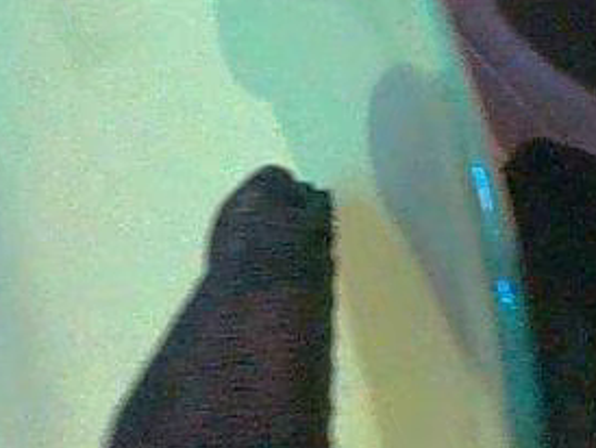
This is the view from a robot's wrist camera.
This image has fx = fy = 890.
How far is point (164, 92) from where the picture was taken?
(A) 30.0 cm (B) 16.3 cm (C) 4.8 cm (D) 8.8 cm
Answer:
B
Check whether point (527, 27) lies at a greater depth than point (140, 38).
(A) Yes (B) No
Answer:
A
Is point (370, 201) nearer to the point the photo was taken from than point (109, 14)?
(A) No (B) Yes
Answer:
B
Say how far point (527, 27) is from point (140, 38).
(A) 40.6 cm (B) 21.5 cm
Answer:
B
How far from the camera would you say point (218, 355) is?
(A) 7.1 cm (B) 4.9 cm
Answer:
A
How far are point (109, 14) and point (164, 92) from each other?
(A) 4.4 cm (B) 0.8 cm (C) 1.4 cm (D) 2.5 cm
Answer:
D
